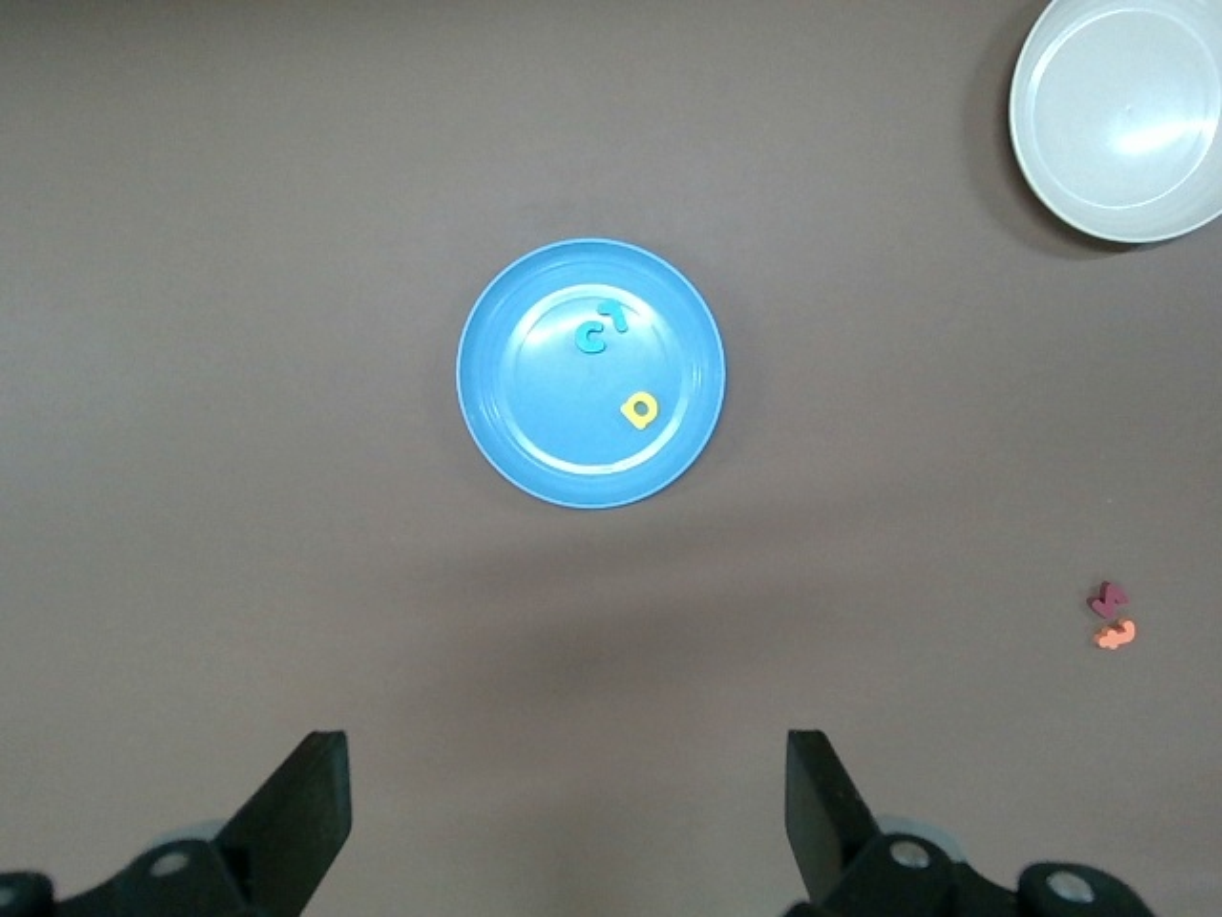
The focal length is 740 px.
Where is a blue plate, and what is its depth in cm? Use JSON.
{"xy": [556, 430], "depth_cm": 56.6}
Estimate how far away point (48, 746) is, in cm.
60.3
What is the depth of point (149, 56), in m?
0.536
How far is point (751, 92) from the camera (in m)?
0.542
